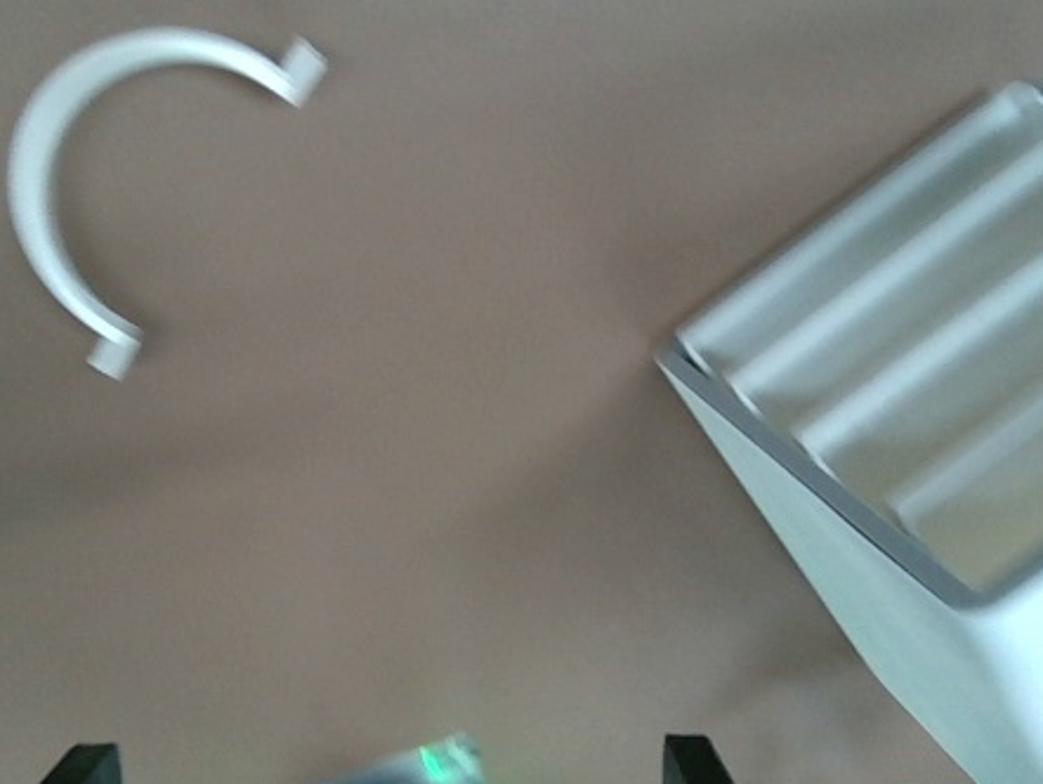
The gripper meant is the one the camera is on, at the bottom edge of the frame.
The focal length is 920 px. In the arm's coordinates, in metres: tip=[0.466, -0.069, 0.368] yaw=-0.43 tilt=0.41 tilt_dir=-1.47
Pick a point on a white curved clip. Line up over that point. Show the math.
White curved clip: pixel (130, 53)
Going straight down, the gripper lands at: (288, 244)
Gap right in the picture ≈ -0.066 m
Gap up in the picture ≈ 0.100 m
Picture right, in the arm's axes = (cos(yaw), sin(yaw)) = (cos(-0.43), sin(-0.43)) = (0.909, -0.417)
Picture up, in the arm's axes = (-sin(yaw), cos(yaw)) = (0.417, 0.909)
Move = gap right × picture right + gap up × picture up = -0.066 × (0.909, -0.417) + 0.100 × (0.417, 0.909) = (-0.018, 0.118) m
New position = tip + move = (0.466, -0.069) + (-0.018, 0.118) = (0.448, 0.049) m
Distance to move = √((-0.018)² + 0.118²) = 0.119 m
Lined up before moving (within 0.02 m)? 0.119 ≥ 0.02, so no
